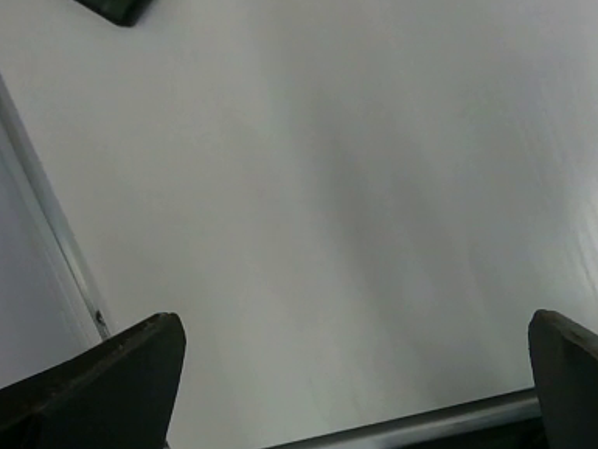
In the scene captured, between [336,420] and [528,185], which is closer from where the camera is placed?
[528,185]

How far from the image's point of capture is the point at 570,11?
0.810 feet

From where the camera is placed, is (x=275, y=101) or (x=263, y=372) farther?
(x=263, y=372)

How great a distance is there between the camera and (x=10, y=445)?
0.079 m

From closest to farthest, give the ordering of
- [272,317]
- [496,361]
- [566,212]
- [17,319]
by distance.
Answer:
[566,212] < [496,361] < [272,317] < [17,319]

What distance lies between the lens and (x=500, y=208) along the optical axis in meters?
0.274

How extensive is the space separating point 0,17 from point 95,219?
12.0cm

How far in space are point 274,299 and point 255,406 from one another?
68mm

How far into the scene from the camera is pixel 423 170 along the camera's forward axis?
0.928 feet

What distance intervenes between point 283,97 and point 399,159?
6.5 cm

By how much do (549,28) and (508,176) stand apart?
65 millimetres

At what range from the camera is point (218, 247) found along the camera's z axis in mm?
331

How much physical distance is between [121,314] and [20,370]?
91 millimetres

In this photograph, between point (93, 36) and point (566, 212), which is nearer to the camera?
point (566, 212)

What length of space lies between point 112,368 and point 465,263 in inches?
8.18

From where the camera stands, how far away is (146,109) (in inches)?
12.91

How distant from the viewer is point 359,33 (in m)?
0.280

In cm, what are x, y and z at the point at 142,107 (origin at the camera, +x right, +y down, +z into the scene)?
(-8.2, -6.1, 32.9)

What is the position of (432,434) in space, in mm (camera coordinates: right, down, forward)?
(71, 111, 312)

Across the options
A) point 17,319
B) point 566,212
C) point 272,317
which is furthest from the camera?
point 17,319

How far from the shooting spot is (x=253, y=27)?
0.976ft

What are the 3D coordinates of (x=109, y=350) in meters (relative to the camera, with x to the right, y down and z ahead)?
(-0.036, 0.024, 0.116)

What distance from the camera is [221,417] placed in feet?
1.167
